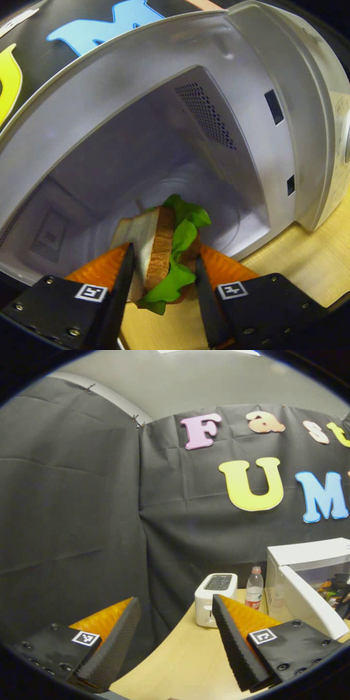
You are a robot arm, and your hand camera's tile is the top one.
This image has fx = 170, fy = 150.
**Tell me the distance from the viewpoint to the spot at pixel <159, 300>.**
Around 8.1 centimeters

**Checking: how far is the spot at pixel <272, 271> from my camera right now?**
Around 12.9 centimeters

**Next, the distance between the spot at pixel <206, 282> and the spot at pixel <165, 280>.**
Around 2.8 centimeters

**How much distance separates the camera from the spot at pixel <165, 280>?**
Around 8.8 centimeters

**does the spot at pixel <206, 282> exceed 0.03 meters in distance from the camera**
Yes

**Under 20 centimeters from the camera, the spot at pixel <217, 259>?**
Yes

